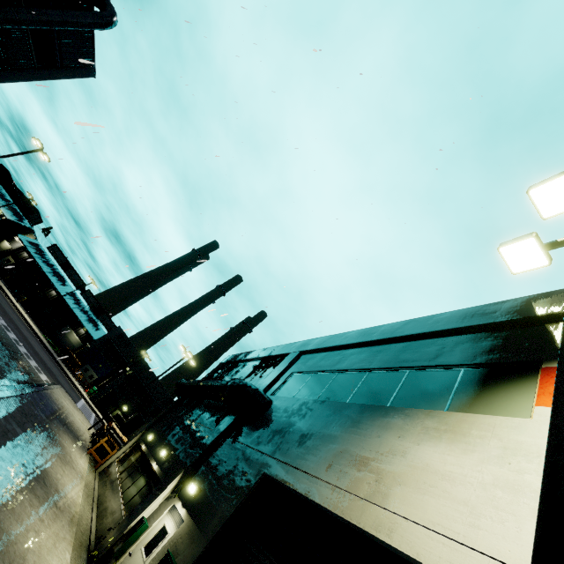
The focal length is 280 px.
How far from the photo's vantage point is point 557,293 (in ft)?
21.6

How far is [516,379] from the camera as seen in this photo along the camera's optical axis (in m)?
5.66

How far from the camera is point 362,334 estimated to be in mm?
11195

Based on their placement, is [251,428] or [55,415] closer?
[251,428]

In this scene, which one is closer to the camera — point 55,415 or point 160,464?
point 160,464

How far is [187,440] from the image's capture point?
13.1m

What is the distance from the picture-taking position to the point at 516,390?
5.44 metres

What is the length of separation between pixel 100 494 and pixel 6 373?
312 inches

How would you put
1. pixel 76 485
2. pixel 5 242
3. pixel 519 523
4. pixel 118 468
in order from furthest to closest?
pixel 5 242, pixel 118 468, pixel 76 485, pixel 519 523

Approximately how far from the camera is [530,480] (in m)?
3.94

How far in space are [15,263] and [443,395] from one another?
74.4m

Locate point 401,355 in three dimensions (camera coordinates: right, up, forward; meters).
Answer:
(3.68, -2.26, 8.68)

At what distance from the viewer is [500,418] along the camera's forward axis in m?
5.01

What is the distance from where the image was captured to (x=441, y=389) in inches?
261

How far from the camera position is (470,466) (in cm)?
459

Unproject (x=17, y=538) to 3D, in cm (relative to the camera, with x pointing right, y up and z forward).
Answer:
(-568, -551, 605)

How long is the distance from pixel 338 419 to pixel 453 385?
3025 millimetres

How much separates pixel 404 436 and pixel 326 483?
1948 mm

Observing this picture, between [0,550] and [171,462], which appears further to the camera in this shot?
[171,462]

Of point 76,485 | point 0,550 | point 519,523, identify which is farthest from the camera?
point 76,485

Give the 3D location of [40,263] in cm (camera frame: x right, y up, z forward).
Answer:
(-4506, 337, 5253)

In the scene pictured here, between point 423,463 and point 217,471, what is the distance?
6739mm

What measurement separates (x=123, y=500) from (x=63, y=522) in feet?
12.0
